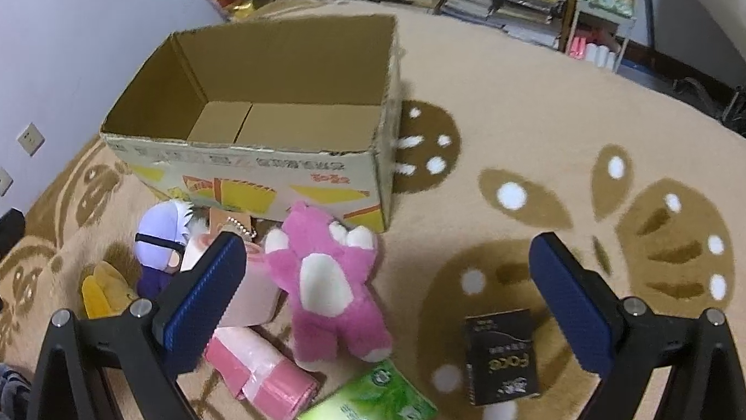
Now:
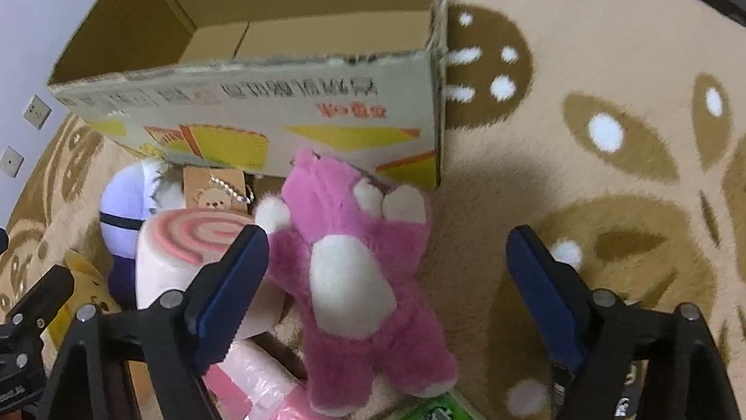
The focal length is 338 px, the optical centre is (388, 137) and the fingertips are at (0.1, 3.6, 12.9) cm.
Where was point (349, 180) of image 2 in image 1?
[326, 221]
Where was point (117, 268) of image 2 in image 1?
[146, 276]
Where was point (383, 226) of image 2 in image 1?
[346, 250]
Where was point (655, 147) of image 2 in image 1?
[551, 205]
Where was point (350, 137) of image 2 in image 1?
[328, 194]
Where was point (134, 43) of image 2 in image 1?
[164, 109]
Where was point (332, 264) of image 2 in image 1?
[314, 271]
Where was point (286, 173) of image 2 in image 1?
[282, 217]
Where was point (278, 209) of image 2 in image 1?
[280, 237]
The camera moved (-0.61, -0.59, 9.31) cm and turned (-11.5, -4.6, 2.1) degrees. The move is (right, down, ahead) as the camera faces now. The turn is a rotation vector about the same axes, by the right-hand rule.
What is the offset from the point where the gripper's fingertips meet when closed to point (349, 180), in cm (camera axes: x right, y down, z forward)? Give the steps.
Same point in image 1: (326, 221)
Lens distortion: too large to triangulate
Depth by eye ≈ 14.6 cm
Right of the camera = (x − centre x) × depth / focal length = (349 − 388) × 14.6 / 338 = -1.7 cm
Down from the camera = (y − centre y) × depth / focal length = (180 − 137) × 14.6 / 338 = 1.9 cm
From the fingertips = (right, down, depth) − fingertips = (-1.7, 1.9, 14.6) − (0.1, 3.6, 12.9) = (-1.8, -1.7, 1.7) cm
Between the fingers? no
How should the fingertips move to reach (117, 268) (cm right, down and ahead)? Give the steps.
Same point in image 1: (146, 276)
Lens distortion: too large to triangulate
Depth by eye ≈ 14.6 cm
Right of the camera ≈ -16.7 cm
Down from the camera ≈ 8.1 cm
From the fingertips = (right, down, depth) − fingertips = (-16.7, 8.1, 14.6) − (0.1, 3.6, 12.9) = (-16.8, 4.5, 1.7) cm
Between the fingers? no
